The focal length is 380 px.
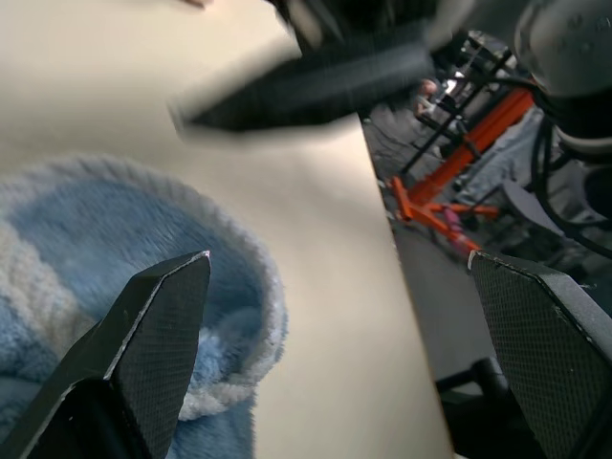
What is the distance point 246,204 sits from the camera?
220 millimetres

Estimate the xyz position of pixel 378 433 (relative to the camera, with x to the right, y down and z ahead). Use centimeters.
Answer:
(3.0, 8.8, 16.2)

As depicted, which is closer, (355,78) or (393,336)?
(355,78)

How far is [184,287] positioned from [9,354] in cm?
5.0

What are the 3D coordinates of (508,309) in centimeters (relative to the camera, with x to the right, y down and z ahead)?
(4.5, 1.8, 8.4)

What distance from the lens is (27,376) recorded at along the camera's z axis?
9.2 centimetres

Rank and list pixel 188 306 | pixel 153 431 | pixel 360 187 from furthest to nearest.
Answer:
pixel 360 187 → pixel 188 306 → pixel 153 431

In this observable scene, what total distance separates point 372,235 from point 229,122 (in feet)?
0.615

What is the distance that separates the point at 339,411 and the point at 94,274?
4.33 inches

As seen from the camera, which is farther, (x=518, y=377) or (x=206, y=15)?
(x=206, y=15)

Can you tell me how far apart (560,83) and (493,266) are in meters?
0.160

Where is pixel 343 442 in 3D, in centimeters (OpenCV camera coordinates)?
(1.4, 8.5, 14.9)

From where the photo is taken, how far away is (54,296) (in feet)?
0.337

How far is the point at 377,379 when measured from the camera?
0.182 metres

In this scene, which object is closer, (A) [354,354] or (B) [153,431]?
(B) [153,431]

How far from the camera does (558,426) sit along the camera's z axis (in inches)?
2.62

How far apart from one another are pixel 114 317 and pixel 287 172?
0.216 metres

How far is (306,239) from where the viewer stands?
0.753 ft

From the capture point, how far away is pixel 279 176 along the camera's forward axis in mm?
263

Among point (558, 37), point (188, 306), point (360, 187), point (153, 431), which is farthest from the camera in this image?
point (360, 187)

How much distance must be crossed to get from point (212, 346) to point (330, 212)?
16.4 cm

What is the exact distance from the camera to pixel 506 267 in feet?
0.283

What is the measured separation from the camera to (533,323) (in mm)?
75
